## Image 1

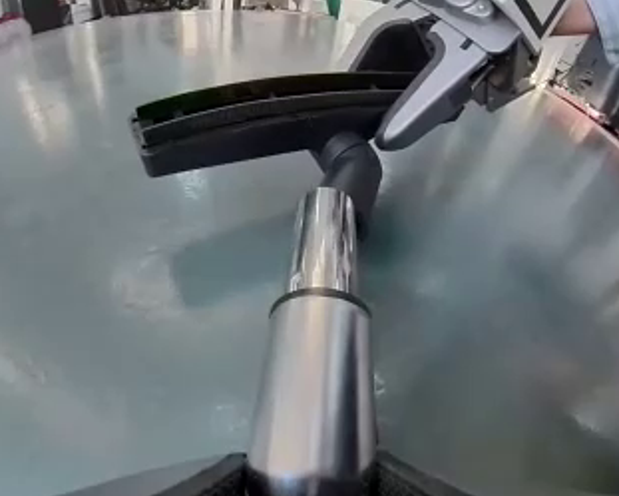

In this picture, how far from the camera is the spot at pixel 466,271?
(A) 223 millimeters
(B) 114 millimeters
A
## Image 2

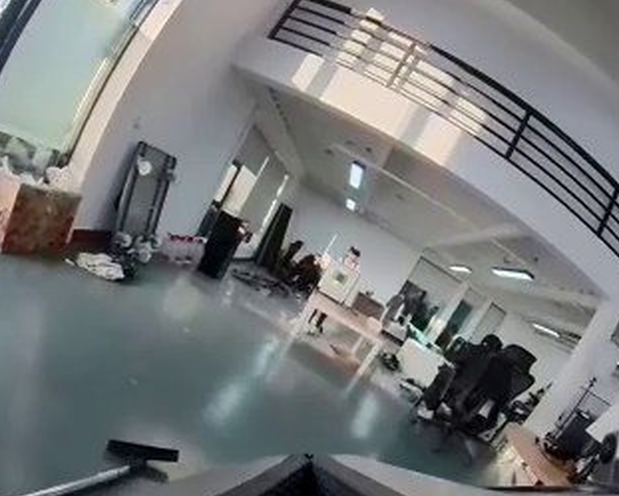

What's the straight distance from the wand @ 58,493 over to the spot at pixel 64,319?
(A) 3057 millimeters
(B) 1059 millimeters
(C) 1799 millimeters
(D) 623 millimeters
B
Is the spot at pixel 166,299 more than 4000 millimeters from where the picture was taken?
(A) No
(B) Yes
A
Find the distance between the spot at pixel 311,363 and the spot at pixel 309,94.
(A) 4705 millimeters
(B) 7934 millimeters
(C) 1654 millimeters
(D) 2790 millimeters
D
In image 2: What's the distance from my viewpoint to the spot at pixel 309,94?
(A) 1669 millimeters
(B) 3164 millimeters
B
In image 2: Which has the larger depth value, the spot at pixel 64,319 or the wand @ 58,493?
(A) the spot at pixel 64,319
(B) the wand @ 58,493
A
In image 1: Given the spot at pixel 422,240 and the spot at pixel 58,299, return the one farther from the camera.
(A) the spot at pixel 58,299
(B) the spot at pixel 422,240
B
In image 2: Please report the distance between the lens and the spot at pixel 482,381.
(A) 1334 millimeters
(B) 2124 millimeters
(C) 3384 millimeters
B
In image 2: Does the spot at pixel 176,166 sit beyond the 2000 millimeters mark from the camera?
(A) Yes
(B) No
A
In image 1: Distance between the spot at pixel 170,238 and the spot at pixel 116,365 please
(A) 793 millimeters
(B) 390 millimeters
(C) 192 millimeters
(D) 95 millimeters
D
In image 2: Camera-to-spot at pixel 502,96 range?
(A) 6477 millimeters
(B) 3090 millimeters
B
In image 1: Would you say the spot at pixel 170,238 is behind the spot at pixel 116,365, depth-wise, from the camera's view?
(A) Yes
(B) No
A
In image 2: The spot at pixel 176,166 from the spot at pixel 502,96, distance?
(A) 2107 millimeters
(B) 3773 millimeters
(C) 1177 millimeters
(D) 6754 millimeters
B
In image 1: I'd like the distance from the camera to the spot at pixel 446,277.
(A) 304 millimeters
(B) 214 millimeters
B
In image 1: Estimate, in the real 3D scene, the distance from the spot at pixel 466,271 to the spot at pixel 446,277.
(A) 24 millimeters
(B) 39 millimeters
A
